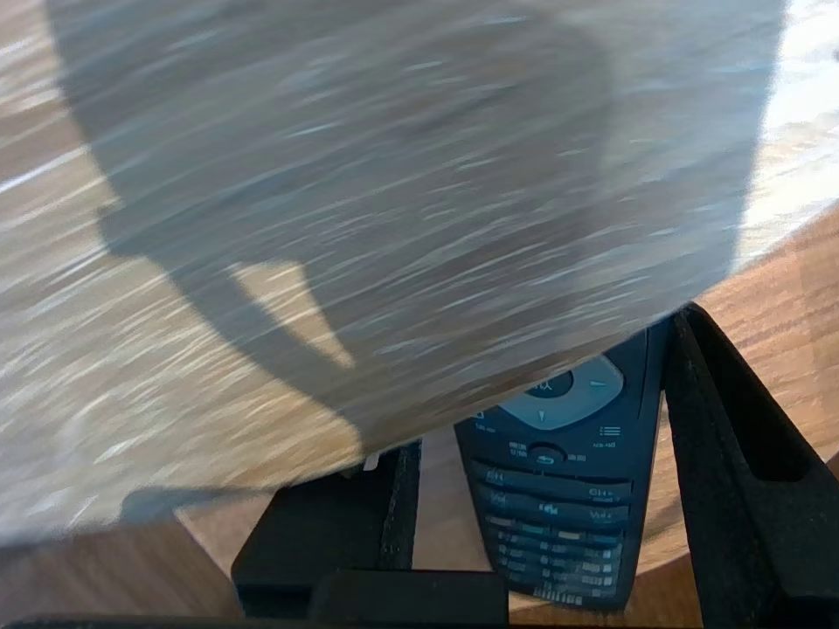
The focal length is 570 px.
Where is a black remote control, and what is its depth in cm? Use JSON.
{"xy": [554, 446], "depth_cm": 12.5}
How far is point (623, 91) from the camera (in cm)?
6.9
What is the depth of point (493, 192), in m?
0.073
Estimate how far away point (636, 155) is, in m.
0.071
